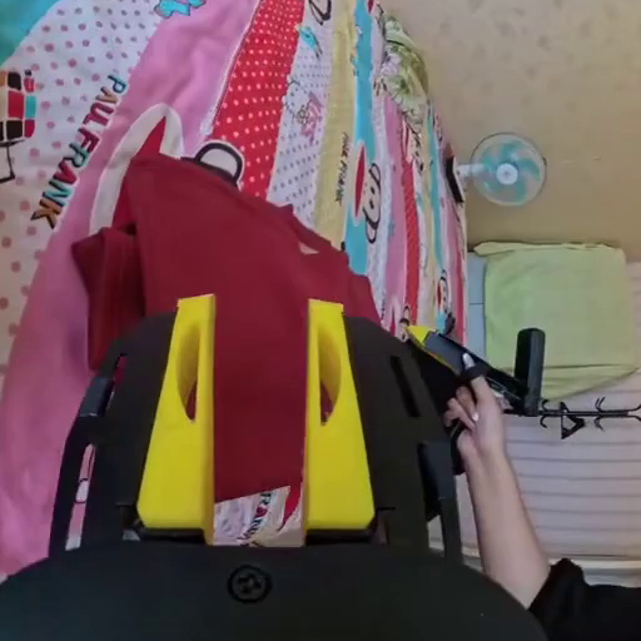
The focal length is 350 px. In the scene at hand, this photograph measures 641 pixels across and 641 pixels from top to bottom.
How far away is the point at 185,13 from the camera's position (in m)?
0.311

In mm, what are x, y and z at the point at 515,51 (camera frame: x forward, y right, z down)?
(1112, 864, -1094)

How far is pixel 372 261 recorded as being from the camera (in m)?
0.723

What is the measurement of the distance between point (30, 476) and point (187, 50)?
459 mm

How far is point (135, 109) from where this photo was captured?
0.271 m

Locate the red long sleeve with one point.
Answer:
[210,247]

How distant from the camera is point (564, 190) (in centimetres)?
180.7

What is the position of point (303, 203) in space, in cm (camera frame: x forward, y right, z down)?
(50.2, -2.2, -17.2)

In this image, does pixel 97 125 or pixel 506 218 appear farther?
pixel 506 218

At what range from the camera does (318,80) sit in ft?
1.852

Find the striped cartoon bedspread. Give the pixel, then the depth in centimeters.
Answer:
(160,9), 28.2 centimeters

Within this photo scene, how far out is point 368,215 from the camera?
0.718 metres

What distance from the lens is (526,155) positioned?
1344 mm

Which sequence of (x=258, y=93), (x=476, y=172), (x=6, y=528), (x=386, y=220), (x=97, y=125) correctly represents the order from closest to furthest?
1. (x=6, y=528)
2. (x=97, y=125)
3. (x=258, y=93)
4. (x=386, y=220)
5. (x=476, y=172)

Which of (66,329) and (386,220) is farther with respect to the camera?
(386,220)

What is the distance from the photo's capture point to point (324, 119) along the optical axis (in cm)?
57.2

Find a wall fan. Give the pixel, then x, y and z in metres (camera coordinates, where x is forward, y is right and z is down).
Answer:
[507,168], at (1.412, 0.868, -0.670)

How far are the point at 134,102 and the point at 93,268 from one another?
0.179 meters

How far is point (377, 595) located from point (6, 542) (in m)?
0.277

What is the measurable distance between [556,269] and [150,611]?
9.176ft
